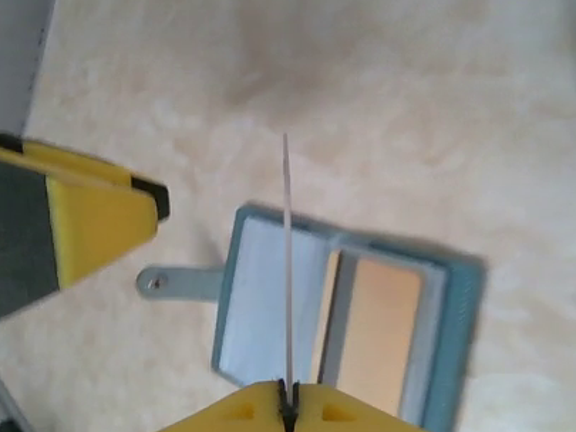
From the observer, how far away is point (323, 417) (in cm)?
8.0

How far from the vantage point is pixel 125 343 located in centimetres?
42.9

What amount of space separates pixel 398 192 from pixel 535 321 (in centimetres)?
8.5

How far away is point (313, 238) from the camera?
0.30 metres

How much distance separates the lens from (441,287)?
240mm

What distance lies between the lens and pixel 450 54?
257 millimetres

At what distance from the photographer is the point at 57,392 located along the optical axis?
0.50m

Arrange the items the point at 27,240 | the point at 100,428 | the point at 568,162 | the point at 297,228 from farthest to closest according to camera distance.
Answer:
the point at 100,428
the point at 297,228
the point at 568,162
the point at 27,240

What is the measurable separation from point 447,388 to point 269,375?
109 millimetres

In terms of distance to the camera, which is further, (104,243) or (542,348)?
(542,348)

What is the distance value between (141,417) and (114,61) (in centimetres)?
29.0

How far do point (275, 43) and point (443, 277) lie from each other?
18.1 centimetres

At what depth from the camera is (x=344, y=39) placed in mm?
301

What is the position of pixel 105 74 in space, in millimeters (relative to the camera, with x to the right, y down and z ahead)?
(-159, -123, 484)

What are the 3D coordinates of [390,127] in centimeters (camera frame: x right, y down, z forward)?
(5.1, -4.4, 27.7)

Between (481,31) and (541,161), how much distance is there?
0.216 feet

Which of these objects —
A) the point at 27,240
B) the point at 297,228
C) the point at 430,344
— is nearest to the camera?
the point at 27,240

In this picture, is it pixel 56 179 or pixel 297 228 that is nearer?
pixel 56 179

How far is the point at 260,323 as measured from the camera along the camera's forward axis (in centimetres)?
32.0

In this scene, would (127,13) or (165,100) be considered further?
(127,13)

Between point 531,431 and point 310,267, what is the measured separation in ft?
0.41

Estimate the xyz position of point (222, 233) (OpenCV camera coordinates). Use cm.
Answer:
(-4.2, 1.1, 36.0)

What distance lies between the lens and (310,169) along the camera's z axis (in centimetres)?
31.1
